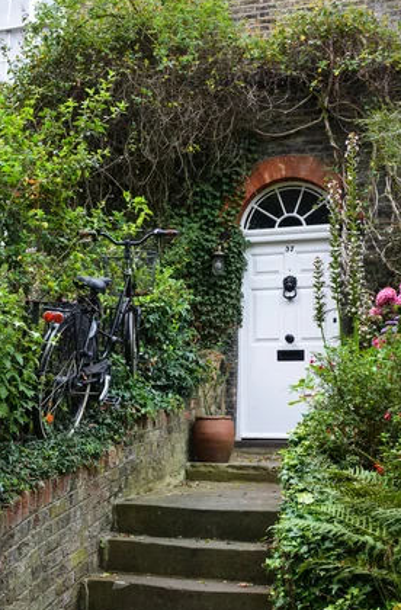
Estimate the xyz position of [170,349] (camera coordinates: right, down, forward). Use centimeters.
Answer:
(-28, 41, 679)

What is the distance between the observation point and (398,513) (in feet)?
10.7

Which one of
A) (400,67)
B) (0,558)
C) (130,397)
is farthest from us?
(400,67)

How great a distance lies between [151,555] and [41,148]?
3603 millimetres

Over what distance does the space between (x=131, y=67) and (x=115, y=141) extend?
2.88 ft

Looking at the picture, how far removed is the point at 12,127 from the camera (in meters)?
6.45

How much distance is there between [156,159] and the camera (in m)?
8.61

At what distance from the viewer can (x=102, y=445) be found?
5170 millimetres

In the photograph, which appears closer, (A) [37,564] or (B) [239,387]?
(A) [37,564]

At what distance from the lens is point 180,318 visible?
24.8 feet

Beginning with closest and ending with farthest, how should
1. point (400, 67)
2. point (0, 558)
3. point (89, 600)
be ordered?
1. point (0, 558)
2. point (89, 600)
3. point (400, 67)

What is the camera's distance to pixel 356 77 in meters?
8.37

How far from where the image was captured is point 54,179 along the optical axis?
6617mm

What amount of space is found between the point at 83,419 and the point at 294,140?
16.3 feet

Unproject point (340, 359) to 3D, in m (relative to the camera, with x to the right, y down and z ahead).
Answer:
(1.03, 0.40, 5.44)

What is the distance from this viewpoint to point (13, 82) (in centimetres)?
916

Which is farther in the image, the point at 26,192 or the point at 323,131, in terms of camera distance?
the point at 323,131

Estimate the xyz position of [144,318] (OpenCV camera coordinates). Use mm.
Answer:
(-497, 122, 6530)

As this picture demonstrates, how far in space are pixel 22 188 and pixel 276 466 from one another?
327 cm

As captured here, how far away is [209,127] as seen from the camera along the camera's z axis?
866cm

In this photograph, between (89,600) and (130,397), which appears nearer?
(89,600)

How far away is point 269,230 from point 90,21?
3305 mm

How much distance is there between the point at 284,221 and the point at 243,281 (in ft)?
2.86
